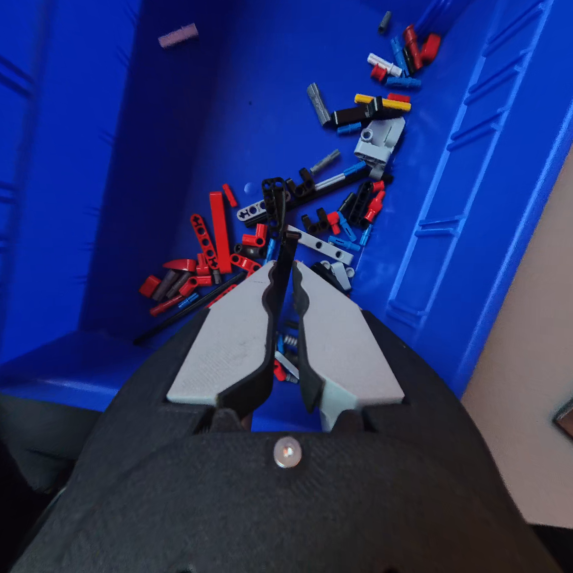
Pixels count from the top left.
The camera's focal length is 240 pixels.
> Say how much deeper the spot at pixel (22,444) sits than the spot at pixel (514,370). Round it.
5 in
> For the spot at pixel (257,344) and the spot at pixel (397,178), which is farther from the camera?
The spot at pixel (397,178)
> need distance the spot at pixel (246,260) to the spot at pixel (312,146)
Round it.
3 in
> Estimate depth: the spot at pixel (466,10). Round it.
6 in
